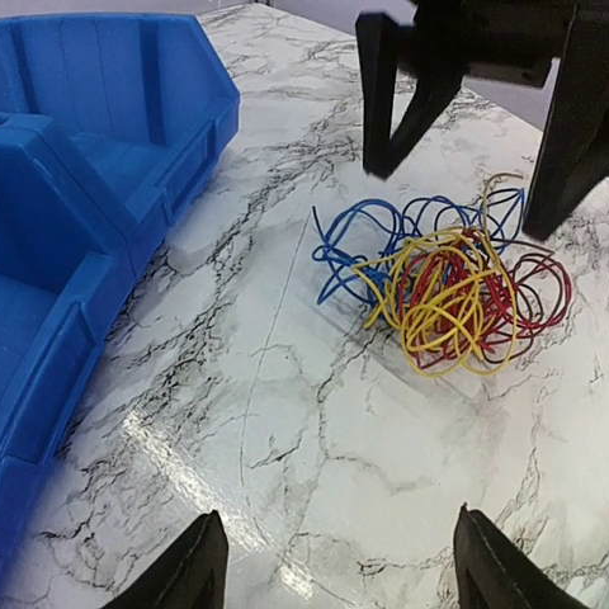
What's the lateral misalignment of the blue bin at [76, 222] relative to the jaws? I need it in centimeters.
left 11.5 cm
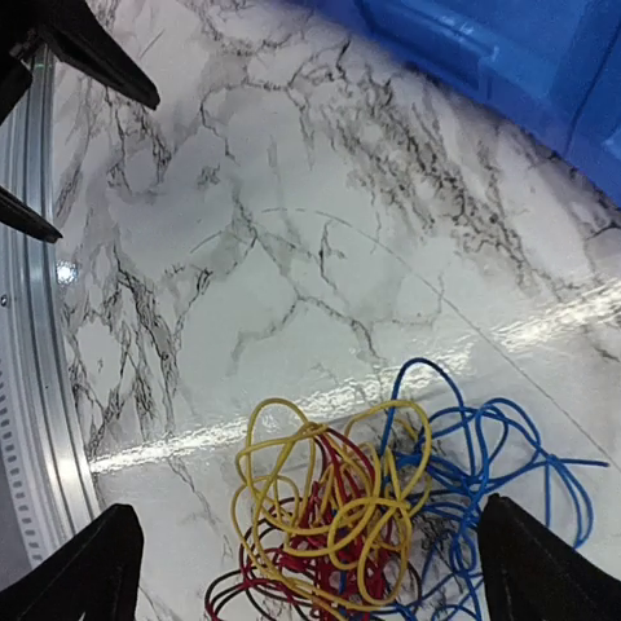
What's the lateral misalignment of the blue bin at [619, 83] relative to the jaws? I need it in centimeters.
right 9.2 cm
